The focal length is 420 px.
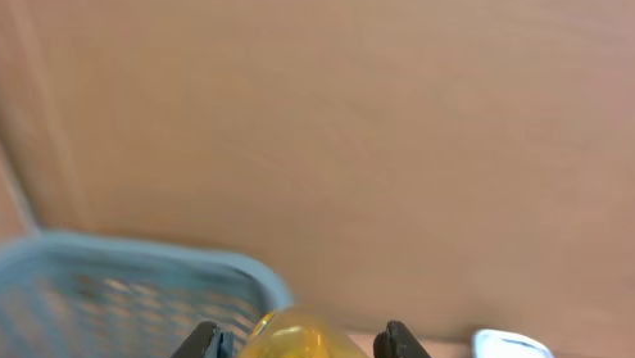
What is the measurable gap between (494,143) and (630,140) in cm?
13.9

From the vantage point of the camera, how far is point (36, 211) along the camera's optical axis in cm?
60.1

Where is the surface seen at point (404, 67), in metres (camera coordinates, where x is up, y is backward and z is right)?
(0.115, -0.440, 0.089)

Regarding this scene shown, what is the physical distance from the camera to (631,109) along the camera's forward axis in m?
0.446

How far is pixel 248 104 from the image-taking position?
0.480 m

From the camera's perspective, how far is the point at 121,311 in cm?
44.6

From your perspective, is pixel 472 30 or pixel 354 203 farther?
pixel 354 203

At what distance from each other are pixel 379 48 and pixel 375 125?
86 mm

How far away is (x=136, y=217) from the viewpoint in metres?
0.592

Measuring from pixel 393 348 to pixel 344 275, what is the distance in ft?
1.833

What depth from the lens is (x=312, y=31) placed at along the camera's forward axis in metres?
0.430

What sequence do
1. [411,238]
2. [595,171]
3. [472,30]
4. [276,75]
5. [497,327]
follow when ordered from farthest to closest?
[497,327], [411,238], [595,171], [276,75], [472,30]

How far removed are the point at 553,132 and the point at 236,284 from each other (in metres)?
0.375

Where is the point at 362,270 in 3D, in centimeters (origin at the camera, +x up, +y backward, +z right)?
(-13.4, -61.2, 6.5)

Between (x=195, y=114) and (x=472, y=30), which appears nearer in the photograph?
(x=472, y=30)

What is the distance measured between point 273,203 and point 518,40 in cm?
33.2

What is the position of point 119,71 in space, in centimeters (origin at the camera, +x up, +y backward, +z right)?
(12.4, -47.0, -22.7)

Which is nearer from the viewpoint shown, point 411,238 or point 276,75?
point 276,75

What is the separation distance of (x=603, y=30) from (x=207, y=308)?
0.473 m

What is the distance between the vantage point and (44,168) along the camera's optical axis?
556 millimetres

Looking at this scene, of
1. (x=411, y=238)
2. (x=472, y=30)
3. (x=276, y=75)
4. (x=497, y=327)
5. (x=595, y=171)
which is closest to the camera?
(x=472, y=30)

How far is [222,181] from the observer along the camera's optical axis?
1.781ft

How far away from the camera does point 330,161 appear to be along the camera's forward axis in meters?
0.512
